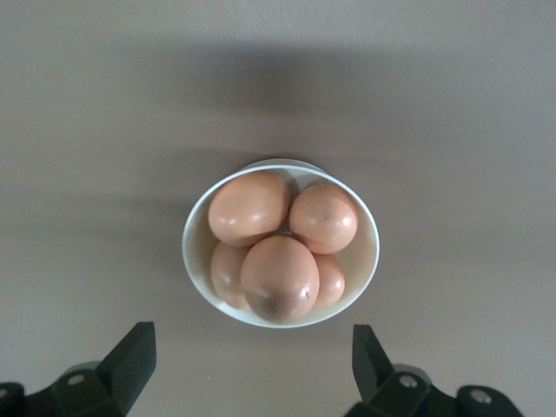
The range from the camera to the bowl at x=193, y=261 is 21.2 cm.
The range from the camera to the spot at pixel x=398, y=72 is 19.9 cm.
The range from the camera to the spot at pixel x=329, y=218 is 19.2 cm.
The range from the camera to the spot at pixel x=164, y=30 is 19.1 cm.
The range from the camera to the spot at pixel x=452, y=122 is 21.2 cm.
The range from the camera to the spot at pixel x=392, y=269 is 26.5 cm.
